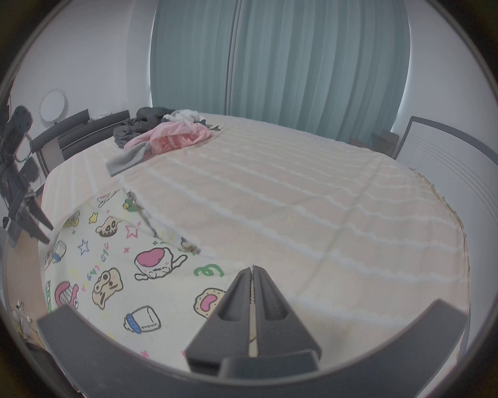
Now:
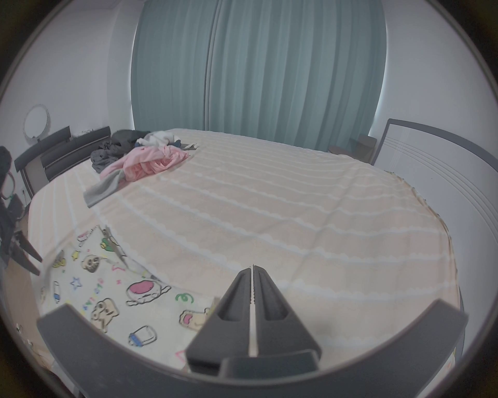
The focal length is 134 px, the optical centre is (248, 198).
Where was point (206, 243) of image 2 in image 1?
[240, 210]
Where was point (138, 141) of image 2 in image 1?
[165, 117]
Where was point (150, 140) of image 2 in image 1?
[176, 116]
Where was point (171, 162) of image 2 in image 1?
[198, 138]
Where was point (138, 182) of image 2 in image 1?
[165, 154]
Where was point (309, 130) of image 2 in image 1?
[332, 121]
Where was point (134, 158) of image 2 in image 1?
[162, 131]
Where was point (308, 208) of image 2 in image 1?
[336, 189]
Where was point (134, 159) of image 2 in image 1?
[162, 131]
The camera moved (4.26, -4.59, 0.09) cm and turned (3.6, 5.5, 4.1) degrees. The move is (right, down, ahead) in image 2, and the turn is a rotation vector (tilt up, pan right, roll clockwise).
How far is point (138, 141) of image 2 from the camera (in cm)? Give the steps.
Same point in image 1: (165, 117)
Lens distortion: too large to triangulate
Depth by eye ≈ 41.8 cm
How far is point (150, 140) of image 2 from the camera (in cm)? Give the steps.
Same point in image 1: (176, 116)
Lens distortion: too large to triangulate
Depth by eye ≈ 46.9 cm
